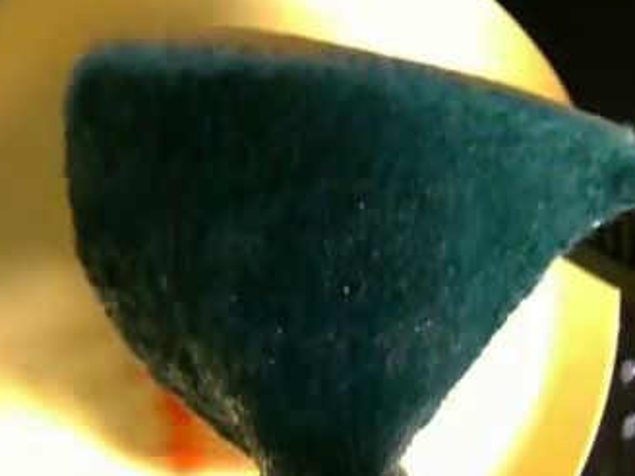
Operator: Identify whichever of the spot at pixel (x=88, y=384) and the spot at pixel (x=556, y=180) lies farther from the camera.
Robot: the spot at pixel (x=88, y=384)
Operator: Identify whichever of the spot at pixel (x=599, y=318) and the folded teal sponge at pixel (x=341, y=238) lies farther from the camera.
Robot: the spot at pixel (x=599, y=318)
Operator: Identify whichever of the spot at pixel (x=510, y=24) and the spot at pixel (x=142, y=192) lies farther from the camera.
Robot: the spot at pixel (x=510, y=24)
